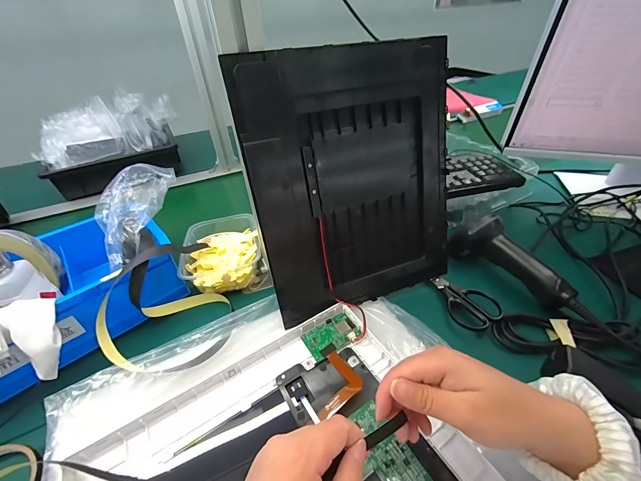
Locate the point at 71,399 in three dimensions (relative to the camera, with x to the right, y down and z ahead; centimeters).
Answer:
(-25.6, 16.3, 29.9)

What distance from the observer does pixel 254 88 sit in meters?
0.262

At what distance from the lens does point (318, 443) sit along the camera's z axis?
17.2cm

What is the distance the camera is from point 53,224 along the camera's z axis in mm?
662

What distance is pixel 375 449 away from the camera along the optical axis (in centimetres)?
25.4

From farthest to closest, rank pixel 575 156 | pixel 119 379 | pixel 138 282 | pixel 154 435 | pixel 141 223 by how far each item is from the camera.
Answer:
pixel 575 156
pixel 141 223
pixel 138 282
pixel 119 379
pixel 154 435

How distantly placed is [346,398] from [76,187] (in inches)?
29.81

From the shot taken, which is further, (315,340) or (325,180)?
(315,340)

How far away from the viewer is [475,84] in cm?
141.6

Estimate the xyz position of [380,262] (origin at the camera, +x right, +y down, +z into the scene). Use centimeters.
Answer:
(7.9, 2.9, 38.3)

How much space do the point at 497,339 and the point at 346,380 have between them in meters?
0.196

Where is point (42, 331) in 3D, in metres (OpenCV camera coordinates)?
(-0.280, 0.091, 0.292)

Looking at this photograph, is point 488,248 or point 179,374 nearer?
point 179,374

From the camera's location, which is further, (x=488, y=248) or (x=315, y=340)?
(x=488, y=248)

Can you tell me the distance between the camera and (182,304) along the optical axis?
39.3 cm

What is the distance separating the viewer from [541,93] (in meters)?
0.458

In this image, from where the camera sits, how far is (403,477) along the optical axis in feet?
0.783

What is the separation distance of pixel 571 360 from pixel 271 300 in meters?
0.298

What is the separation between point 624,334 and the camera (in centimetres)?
34.6

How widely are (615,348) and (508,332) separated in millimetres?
106

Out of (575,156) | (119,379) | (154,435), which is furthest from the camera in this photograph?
(575,156)

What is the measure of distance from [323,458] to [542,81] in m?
0.574

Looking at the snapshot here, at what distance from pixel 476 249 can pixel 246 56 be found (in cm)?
39.4
